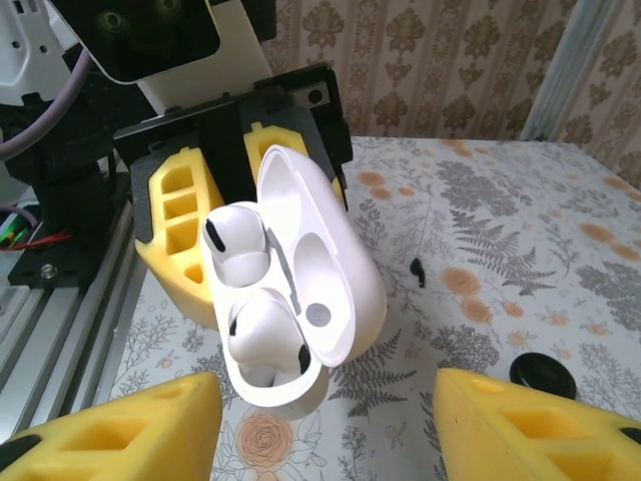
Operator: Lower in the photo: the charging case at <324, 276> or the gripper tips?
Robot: In the photo, the gripper tips appear lower than the charging case at <324, 276>.
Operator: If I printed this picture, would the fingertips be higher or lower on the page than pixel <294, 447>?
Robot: The fingertips are higher in the picture.
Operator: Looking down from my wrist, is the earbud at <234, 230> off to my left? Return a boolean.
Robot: true
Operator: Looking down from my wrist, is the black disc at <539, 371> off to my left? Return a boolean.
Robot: false
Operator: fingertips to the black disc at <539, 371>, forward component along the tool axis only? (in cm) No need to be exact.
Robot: Looks like 17 centimetres.
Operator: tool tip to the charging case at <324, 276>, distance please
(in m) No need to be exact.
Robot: Around 0.03 metres, I'd say.
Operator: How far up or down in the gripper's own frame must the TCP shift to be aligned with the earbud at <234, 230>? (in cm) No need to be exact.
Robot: The gripper should go 3 centimetres up.
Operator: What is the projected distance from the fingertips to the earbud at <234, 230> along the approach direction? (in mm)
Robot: Estimated 22 millimetres.
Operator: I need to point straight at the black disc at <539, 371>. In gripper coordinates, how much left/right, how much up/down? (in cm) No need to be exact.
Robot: Move 17 centimetres right and 15 centimetres down.
